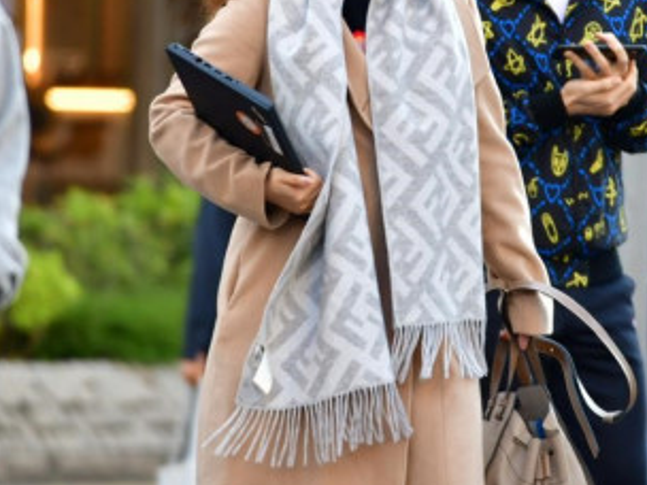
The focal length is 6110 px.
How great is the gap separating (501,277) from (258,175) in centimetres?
83

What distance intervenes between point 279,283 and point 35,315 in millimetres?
19377

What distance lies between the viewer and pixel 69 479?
28.6m

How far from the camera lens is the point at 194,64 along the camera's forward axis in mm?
10653

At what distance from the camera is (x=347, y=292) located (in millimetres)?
10519

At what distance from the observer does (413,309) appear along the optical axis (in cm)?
1062

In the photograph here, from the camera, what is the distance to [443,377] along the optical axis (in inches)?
424

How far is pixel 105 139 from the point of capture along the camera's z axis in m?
43.1

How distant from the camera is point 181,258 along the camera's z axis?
33.1 metres

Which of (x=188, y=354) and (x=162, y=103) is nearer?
(x=162, y=103)

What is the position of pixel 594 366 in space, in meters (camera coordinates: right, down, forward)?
(0.55, 0.25, 12.30)

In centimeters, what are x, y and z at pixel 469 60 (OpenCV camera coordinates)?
(26, -33, 1108)

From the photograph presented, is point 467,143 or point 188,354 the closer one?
point 467,143

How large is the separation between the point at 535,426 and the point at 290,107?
102 cm

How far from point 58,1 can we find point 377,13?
3201 cm

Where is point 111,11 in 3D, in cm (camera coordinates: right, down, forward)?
(-150, -163, 4317)

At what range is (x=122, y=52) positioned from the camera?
4333 cm

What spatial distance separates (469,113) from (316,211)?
49 centimetres

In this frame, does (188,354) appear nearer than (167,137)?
No

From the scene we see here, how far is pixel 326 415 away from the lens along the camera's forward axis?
10.6 metres

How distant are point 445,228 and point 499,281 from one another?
0.62 m
